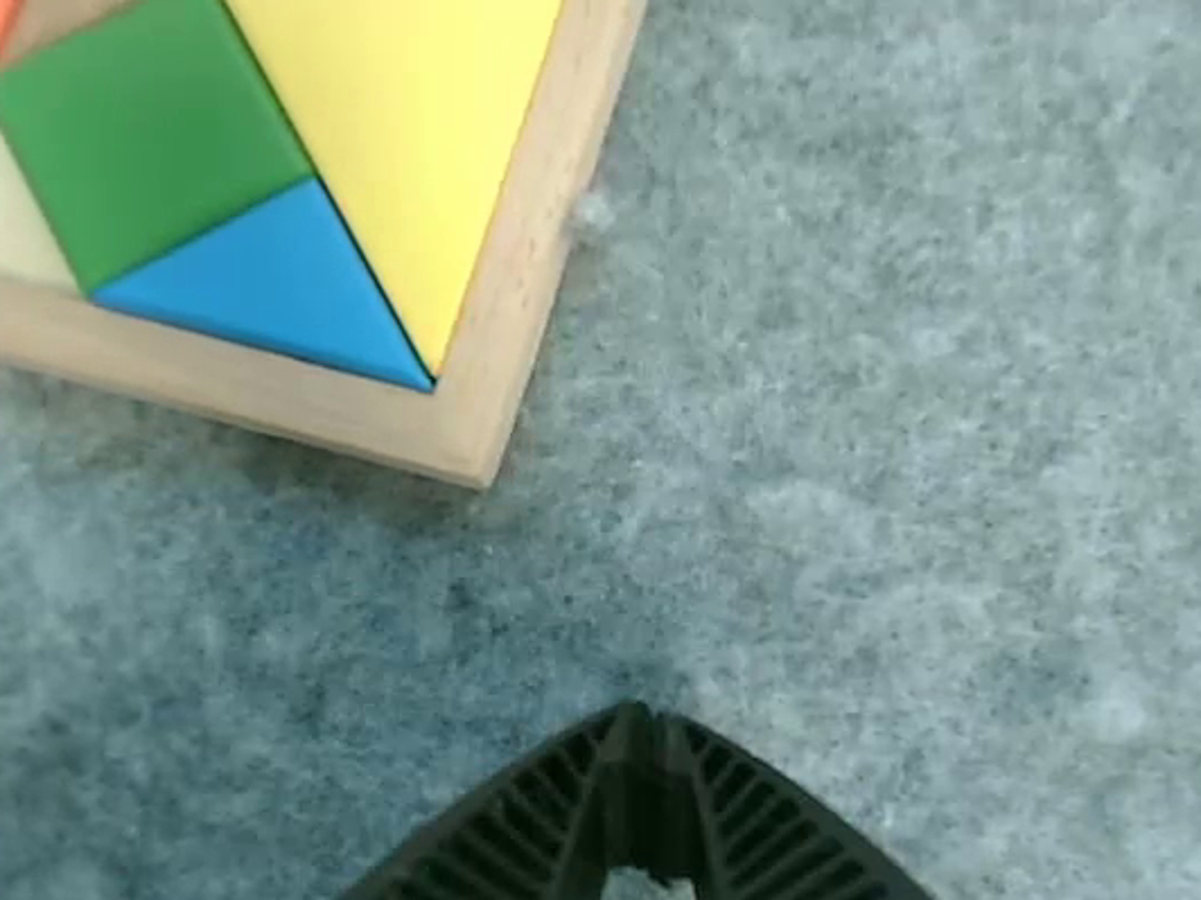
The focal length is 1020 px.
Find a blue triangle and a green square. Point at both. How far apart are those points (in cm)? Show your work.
Blue triangle: at (276, 280), depth ≈ 13.1 cm
Green square: at (145, 129), depth ≈ 13.4 cm
Offset in the image plane ≈ 2.8 cm
Depth offset = 13.4 - 13.1 = 0.3 cm
Distance = √(offset in the image plane² + depth offset²) = √(2.8² + 0.3²) = 2.8 cm
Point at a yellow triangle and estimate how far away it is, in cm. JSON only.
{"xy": [402, 91], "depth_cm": 13.6}
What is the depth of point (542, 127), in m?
0.138
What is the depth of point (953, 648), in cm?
13.4
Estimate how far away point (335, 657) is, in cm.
13.2
